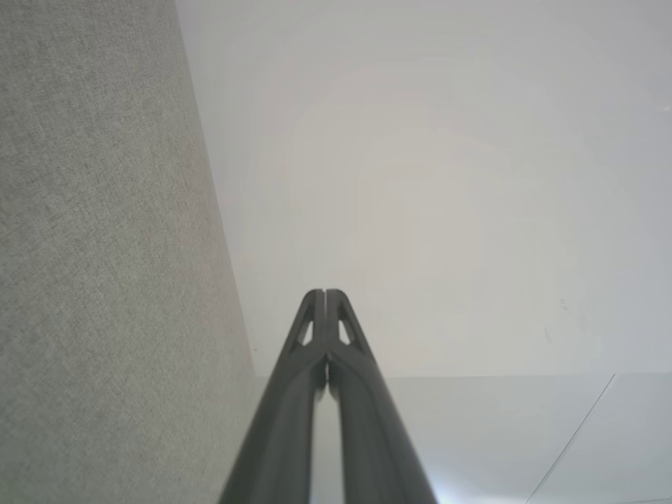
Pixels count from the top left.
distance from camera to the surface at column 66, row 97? The surface at column 66, row 97 sits about 0.157 metres away.
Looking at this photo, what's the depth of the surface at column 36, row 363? The depth is 0.145 metres.
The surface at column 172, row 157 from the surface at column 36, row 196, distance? My estimate is 0.139 metres.
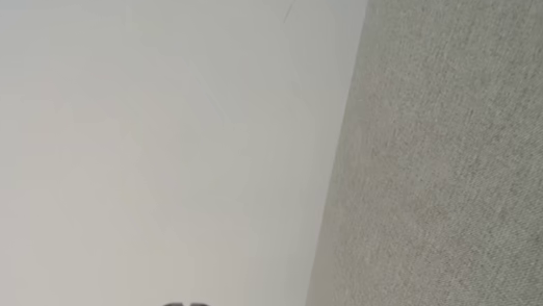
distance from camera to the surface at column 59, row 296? The surface at column 59, row 296 sits about 0.569 metres away.
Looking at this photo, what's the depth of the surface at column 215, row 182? The depth is 0.591 metres.
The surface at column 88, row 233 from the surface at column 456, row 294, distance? My estimate is 0.449 metres.
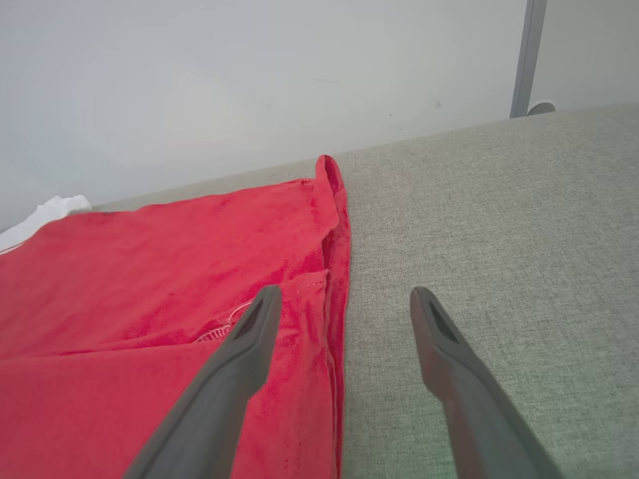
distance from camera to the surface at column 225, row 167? The surface at column 225, row 167 sits about 0.516 metres away.
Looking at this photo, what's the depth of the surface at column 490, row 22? The depth is 0.375 metres.
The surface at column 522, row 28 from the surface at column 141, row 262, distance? My estimate is 0.487 metres.
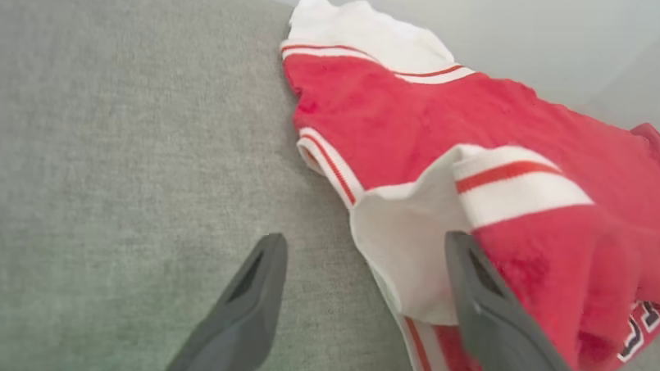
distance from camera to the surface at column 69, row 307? The surface at column 69, row 307 sits about 0.132 metres away.
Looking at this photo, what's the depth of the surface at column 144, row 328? The depth is 0.135 metres.
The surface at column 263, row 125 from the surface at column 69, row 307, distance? My estimate is 0.116 metres.
